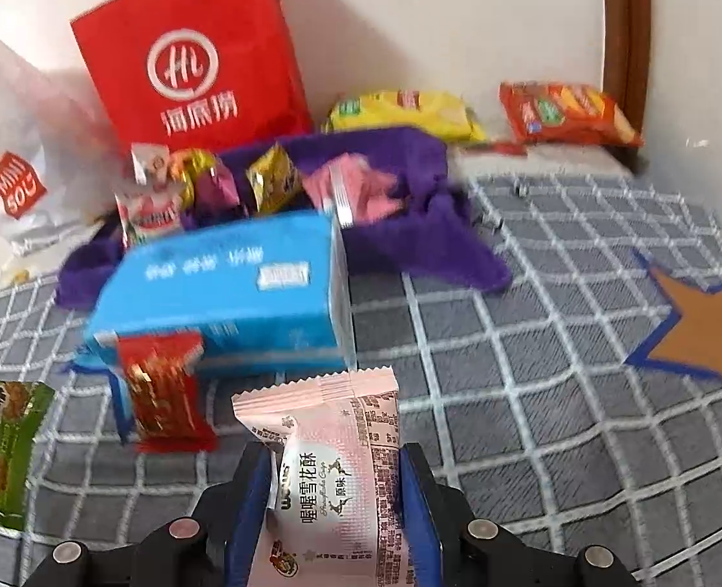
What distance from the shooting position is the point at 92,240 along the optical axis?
0.326 m

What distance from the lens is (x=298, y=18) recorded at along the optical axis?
0.428m

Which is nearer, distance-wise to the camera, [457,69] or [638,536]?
[638,536]

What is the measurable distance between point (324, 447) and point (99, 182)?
50.0 centimetres

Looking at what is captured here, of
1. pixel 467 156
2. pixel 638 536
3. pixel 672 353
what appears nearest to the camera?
pixel 638 536

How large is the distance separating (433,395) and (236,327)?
0.108 meters

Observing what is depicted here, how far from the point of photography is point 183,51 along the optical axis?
345mm

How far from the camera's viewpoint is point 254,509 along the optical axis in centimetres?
8.4

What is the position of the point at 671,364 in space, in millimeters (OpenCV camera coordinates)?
(195, 35, 190)

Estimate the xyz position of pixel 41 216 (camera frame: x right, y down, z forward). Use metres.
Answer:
(-0.424, -0.123, 0.404)

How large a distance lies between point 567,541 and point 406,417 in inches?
4.04

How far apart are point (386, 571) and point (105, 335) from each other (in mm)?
196

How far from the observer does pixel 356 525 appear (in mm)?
93

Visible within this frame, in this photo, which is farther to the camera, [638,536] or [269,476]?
[638,536]

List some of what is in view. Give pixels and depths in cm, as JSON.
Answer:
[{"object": "crumpled purple towel", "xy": [411, 229], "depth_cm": 25.8}, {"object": "glossy blue tissue pack", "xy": [222, 294], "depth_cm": 19.8}, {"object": "crinkled red candy wrapper", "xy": [165, 397], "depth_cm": 18.6}, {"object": "flat pink pastry packet", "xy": [333, 489], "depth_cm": 9.5}]

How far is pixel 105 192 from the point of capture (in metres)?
0.438

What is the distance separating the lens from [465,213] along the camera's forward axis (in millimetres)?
290

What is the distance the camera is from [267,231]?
229mm
